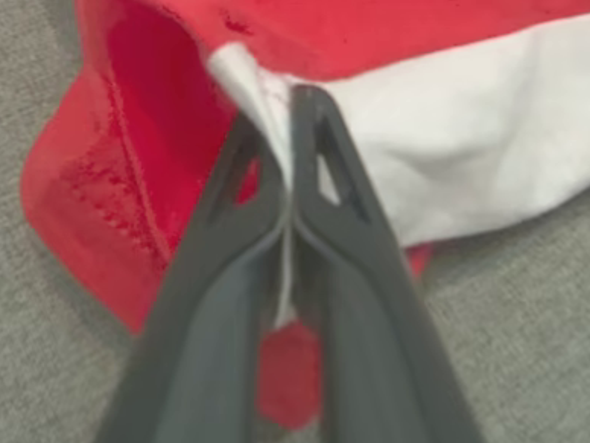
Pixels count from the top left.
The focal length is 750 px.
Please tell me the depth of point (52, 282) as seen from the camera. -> I'd estimate 13.4cm.
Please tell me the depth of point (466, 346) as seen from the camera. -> I'd estimate 14.5cm.
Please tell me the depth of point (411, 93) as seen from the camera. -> I'd estimate 12.1cm.
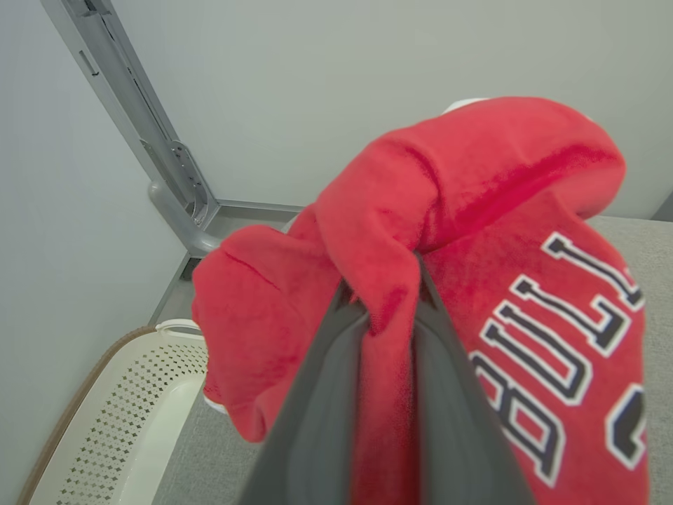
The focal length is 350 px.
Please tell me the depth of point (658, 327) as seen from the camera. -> I'd estimate 24.2cm.
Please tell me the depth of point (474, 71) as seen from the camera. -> I'd estimate 47.2cm.
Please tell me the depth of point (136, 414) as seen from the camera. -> I'd estimate 56.3cm.
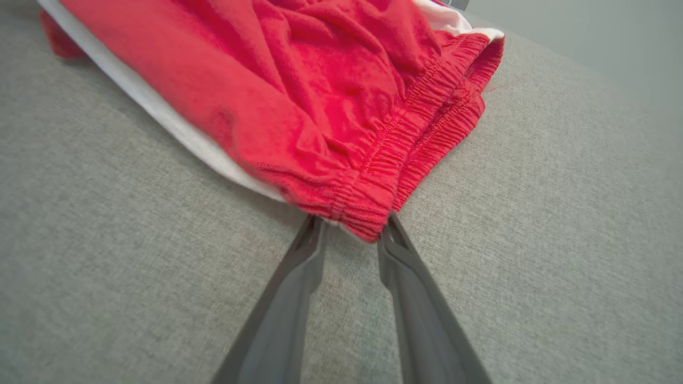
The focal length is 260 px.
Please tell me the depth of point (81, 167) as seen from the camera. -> I'd estimate 11.5cm.
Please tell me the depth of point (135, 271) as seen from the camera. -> I'd estimate 10.2cm.
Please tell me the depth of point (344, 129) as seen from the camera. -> I'd estimate 12.4cm.
